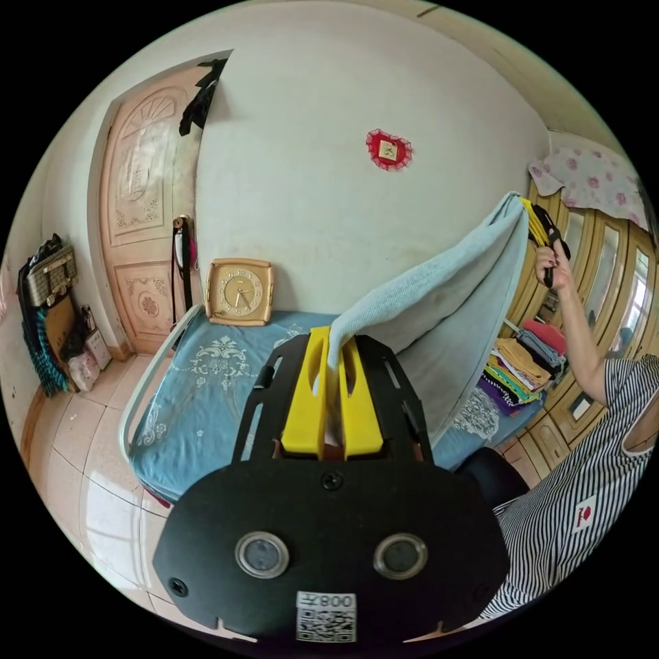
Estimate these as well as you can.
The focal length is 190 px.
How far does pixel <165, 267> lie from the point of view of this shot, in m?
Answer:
0.875 meters
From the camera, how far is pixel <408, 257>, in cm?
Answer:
105.1 centimeters
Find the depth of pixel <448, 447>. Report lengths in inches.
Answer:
21.6 inches
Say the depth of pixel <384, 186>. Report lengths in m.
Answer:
0.787 meters
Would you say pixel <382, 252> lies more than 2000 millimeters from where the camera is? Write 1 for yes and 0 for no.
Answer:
0
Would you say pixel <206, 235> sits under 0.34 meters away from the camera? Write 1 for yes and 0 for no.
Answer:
0
